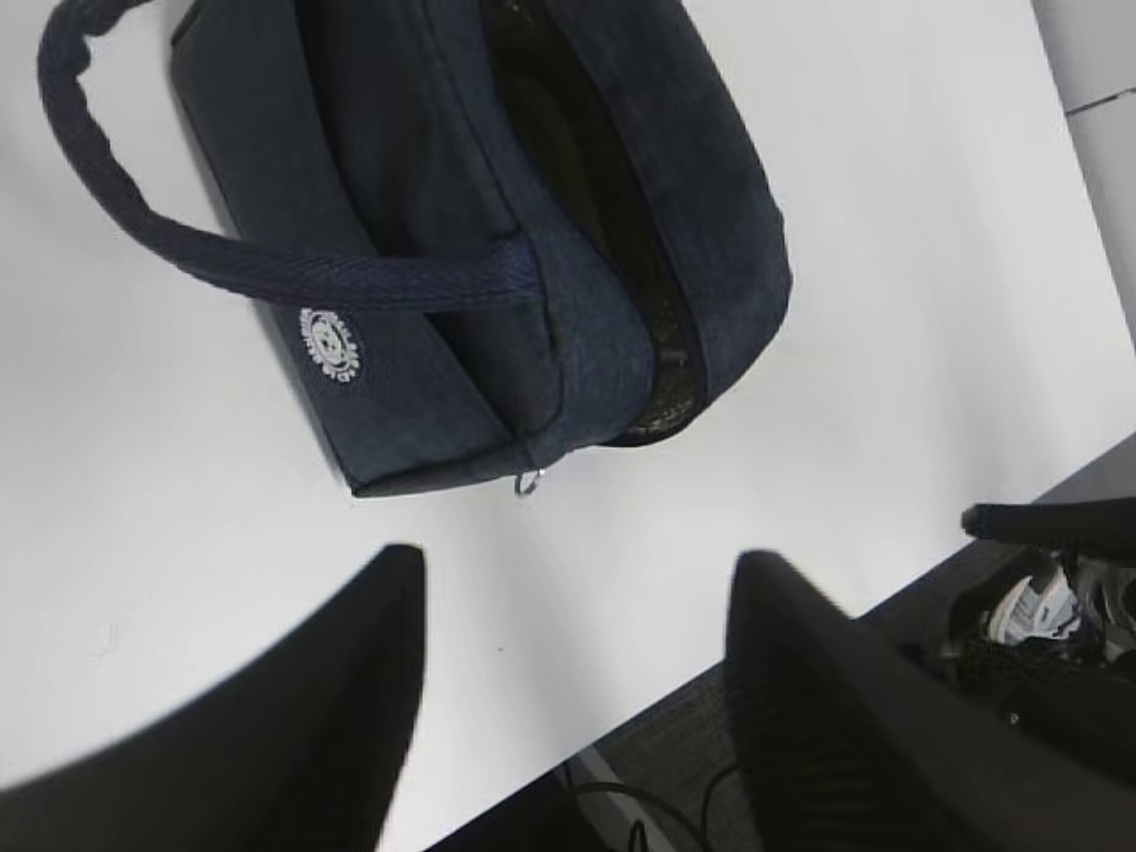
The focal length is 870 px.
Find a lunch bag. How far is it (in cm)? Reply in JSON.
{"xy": [510, 249], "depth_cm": 24.2}
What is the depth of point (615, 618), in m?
0.481
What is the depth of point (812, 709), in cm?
8.9
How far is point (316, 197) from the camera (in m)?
0.317
